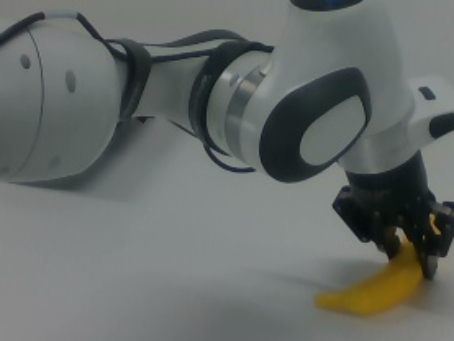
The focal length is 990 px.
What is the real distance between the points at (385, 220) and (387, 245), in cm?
4.0
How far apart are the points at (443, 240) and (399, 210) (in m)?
0.052
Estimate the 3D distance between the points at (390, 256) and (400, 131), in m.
0.199
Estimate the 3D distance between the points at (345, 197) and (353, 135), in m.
0.200
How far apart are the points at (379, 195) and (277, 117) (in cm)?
18.7
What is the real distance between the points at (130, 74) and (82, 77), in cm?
16.4
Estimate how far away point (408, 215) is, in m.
0.964
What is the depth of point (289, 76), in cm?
79.4
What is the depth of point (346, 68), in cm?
81.0
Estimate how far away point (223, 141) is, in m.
0.831
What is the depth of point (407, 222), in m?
0.961
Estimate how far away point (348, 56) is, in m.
0.810
